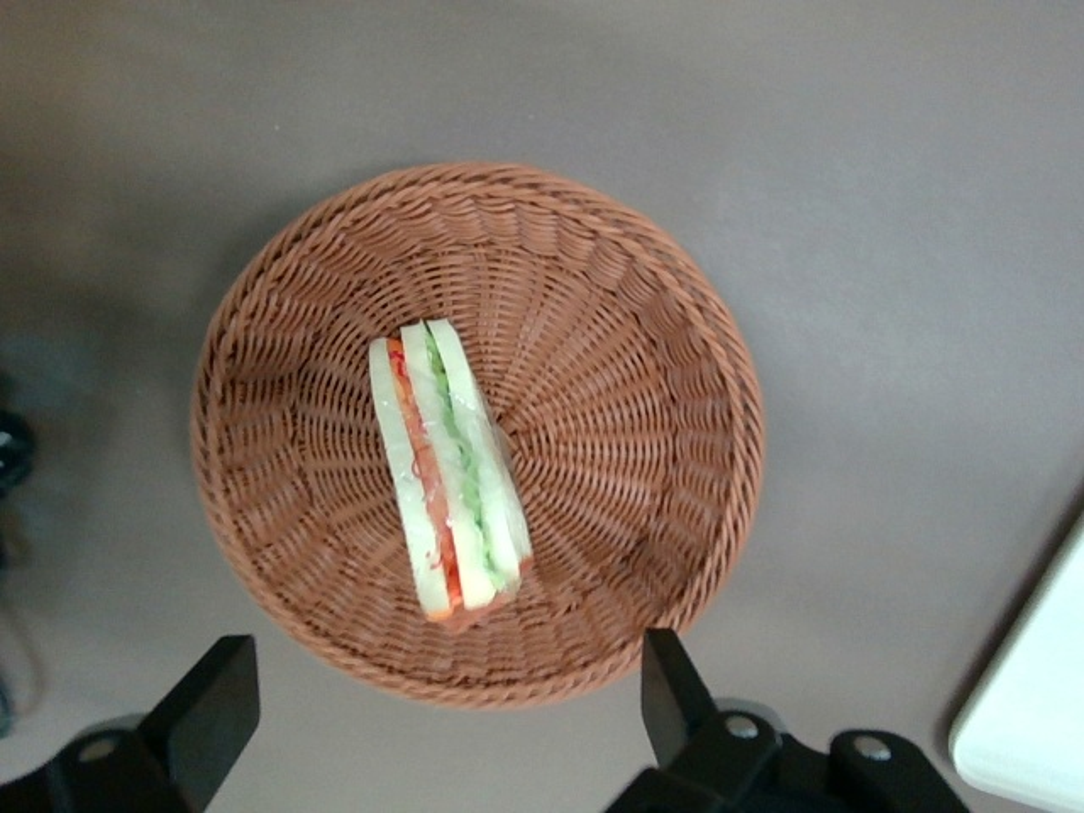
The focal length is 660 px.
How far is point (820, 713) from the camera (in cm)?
43.9
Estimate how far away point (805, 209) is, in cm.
35.6
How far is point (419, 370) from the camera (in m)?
0.326
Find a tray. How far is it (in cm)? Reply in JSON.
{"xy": [1034, 729], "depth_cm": 43.6}
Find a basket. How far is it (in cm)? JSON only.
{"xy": [642, 424], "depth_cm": 37.0}
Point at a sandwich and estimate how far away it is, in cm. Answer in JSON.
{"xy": [451, 471], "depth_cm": 29.9}
